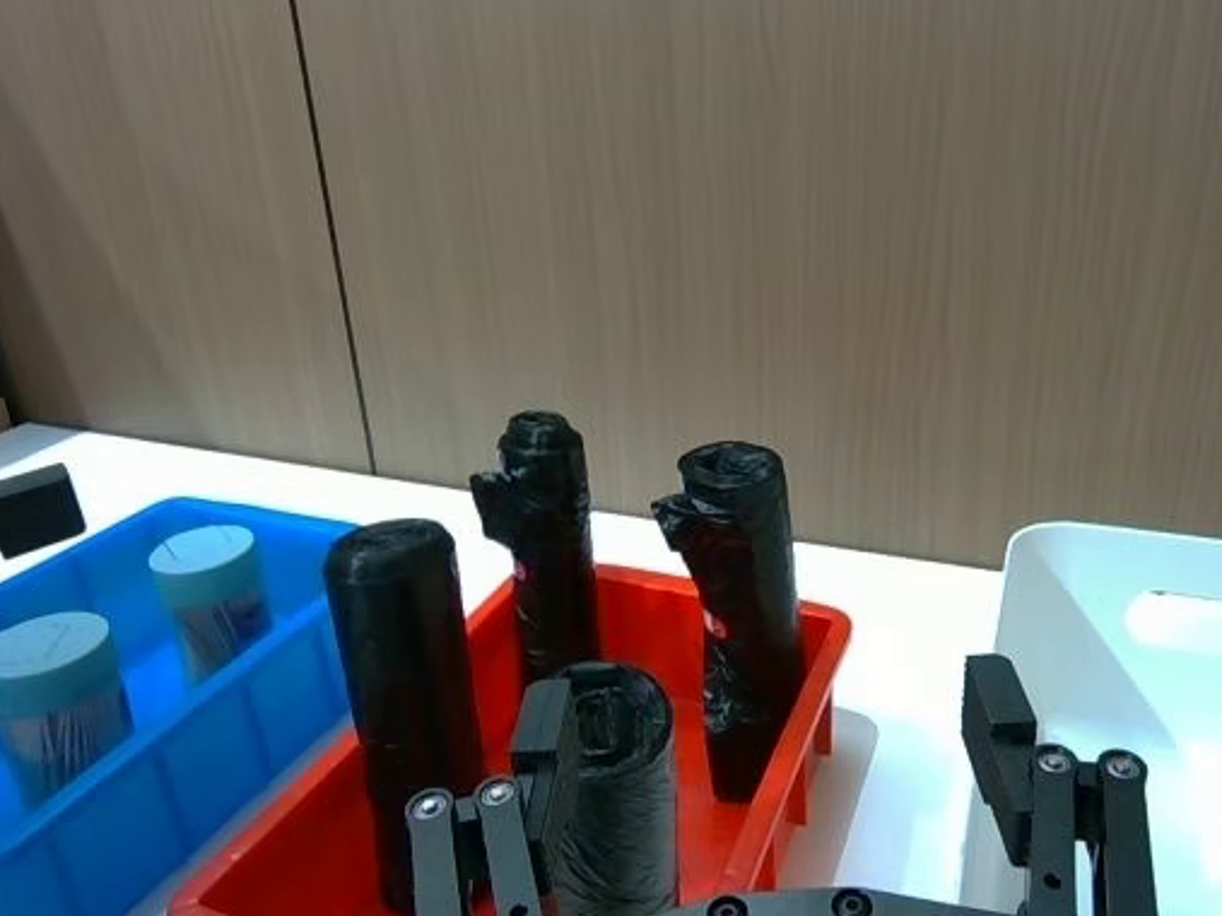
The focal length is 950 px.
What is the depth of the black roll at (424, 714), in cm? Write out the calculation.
Real size ≈ 4.1 cm
Edges: (355, 724), (472, 708)
Size in the image = √((472 - 355)² + (724 - 708)²) = 118 px
Distance = focal length · real size / size in the image = 950 · 4.1 / 118 = 33.0 cm
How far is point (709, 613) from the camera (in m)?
0.415
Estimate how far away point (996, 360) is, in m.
0.579
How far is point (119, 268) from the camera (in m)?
0.757
